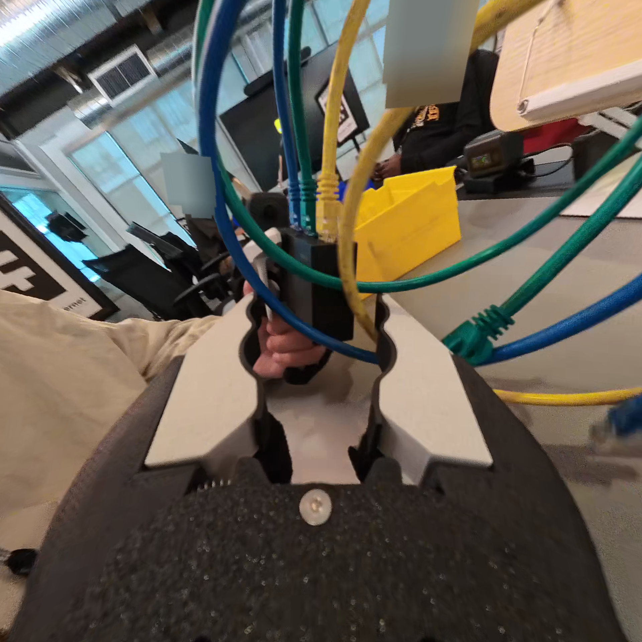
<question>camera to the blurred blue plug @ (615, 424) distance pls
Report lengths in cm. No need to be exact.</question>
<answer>It's roughly 15 centimeters from the lens.</answer>
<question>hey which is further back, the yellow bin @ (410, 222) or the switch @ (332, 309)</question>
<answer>I think the yellow bin.</answer>
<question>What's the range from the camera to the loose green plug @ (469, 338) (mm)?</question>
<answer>Estimated at 117 millimeters.</answer>
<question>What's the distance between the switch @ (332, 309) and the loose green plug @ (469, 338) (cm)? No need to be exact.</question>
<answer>Straight line: 7 centimeters.</answer>
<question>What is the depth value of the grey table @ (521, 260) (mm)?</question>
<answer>It's about 302 millimeters away.</answer>
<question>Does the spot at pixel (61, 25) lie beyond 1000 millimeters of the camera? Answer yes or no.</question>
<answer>Yes.</answer>
